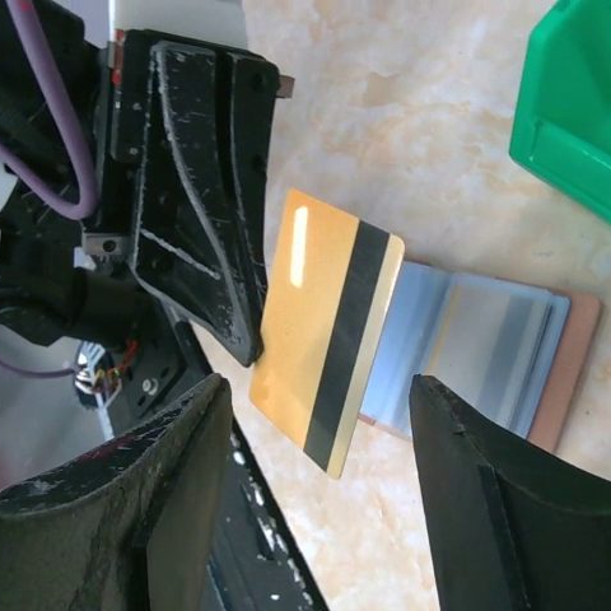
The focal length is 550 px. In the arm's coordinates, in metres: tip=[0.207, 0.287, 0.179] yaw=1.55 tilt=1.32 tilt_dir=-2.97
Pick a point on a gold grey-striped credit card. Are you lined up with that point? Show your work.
Gold grey-striped credit card: at (339, 257)
Spot straight below the gripper: (369, 400)
Error right in the picture ~ 0.000 m
Error up in the picture ~ 0.042 m
Picture right, in the arm's axes = (cos(yaw), sin(yaw)) = (cos(1.55), sin(1.55)) = (0.021, 1.000)
Picture up, in the arm's axes = (-sin(yaw), cos(yaw)) = (-1.000, 0.021)
Move = error right * picture right + error up * picture up = 0.000 * (0.021, 1.000) + 0.042 * (-1.000, 0.021) = (-0.042, 0.001) m
Goal = tip + move = (0.207, 0.287) + (-0.042, 0.001) = (0.165, 0.288) m
Distance to move = sqrt((-0.042)**2 + 0.001**2) = 0.042 m
Lined up (within 0.02 m)? 0.042 >= 0.02, so no
